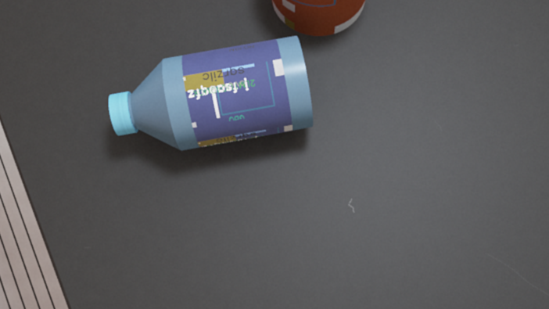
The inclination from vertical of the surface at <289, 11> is 2 deg.
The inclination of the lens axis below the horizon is 73 deg.
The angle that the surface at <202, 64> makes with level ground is 22 deg.
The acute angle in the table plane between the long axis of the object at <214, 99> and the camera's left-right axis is 10 deg.
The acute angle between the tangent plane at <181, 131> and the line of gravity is 33 deg.
